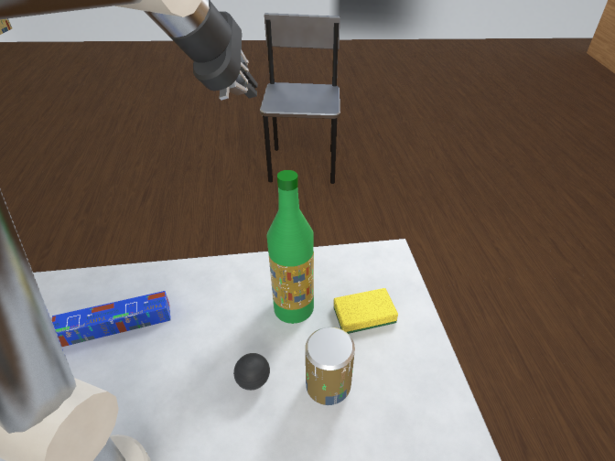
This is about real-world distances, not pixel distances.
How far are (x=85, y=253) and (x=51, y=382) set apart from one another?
6.388ft

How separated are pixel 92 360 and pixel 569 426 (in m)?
1.551

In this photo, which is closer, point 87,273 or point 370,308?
point 370,308

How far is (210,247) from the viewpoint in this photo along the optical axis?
7.209 ft

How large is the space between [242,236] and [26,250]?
101.9 centimetres

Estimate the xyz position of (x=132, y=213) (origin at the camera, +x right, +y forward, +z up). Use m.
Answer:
(-0.944, 2.412, 0.092)

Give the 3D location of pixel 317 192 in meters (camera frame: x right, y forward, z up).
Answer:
(0.061, 2.551, 0.227)

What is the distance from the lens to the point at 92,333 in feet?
2.530

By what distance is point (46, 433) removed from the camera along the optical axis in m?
0.418

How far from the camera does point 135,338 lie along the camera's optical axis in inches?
30.71

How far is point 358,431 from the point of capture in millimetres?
641

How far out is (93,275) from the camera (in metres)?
0.898

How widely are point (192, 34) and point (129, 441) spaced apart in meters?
0.543

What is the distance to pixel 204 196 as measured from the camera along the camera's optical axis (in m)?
2.530

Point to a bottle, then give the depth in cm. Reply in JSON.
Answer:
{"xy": [291, 254], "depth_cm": 68.0}

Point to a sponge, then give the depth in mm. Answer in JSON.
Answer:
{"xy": [365, 310], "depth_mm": 781}

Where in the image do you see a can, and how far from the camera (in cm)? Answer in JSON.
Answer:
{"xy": [329, 365], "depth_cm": 60.4}

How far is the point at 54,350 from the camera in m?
0.413

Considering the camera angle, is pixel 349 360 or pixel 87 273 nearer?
pixel 349 360

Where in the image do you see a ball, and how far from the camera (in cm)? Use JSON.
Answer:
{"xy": [252, 371], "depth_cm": 66.5}

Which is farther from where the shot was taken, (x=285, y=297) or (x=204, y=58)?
(x=285, y=297)
